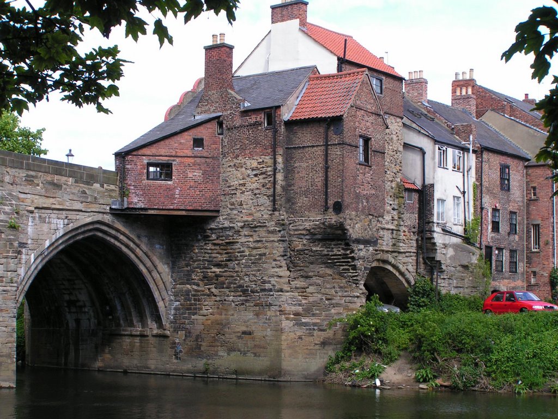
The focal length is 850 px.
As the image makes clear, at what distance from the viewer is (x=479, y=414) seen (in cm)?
2094

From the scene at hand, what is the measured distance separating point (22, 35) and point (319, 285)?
67.7 ft

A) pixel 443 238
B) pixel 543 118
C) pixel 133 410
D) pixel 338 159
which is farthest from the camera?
pixel 443 238

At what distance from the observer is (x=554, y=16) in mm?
6605

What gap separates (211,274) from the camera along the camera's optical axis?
29734 millimetres

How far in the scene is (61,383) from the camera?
2803 centimetres

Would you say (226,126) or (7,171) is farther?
(226,126)

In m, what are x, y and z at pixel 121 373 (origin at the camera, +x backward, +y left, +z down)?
(-31.03, 5.75, 6.01)

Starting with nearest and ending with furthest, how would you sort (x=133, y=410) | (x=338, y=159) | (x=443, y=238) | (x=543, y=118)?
(x=543, y=118)
(x=133, y=410)
(x=338, y=159)
(x=443, y=238)

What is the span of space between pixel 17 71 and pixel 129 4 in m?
2.36

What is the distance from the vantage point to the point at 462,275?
1412 inches

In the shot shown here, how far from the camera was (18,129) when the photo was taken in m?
45.9

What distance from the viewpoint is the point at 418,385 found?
86.6ft

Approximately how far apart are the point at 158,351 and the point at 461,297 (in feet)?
41.8

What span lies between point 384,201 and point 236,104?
6472 millimetres

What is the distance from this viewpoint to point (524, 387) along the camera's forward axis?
81.8ft

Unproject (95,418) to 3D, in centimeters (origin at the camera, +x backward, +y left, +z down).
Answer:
(-2084, 450, 512)

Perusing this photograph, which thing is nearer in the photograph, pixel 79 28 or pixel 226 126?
pixel 79 28

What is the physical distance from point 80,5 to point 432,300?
28.4 metres

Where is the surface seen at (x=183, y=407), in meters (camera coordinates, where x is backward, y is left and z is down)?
(-22.42, 2.51, 5.23)

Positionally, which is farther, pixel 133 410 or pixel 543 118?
pixel 133 410

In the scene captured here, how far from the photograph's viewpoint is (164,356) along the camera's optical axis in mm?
30406

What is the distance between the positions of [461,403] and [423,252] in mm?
11782
